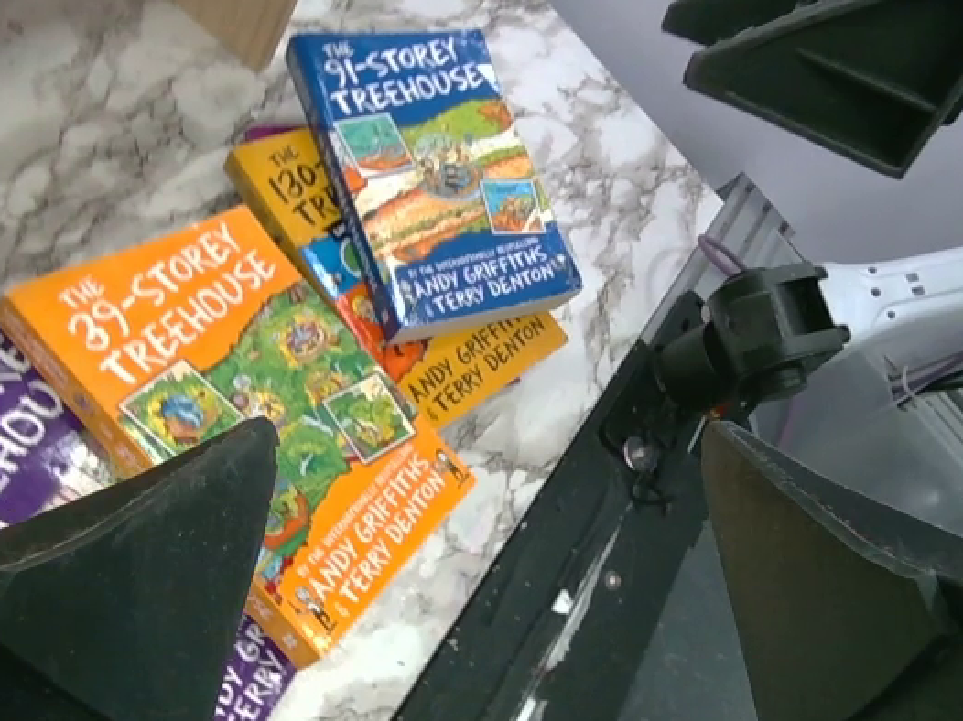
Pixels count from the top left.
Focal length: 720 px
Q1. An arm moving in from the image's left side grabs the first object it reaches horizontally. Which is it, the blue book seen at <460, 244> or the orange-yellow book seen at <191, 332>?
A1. The orange-yellow book.

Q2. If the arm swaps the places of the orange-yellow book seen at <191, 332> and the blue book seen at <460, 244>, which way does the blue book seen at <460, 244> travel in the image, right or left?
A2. Left.

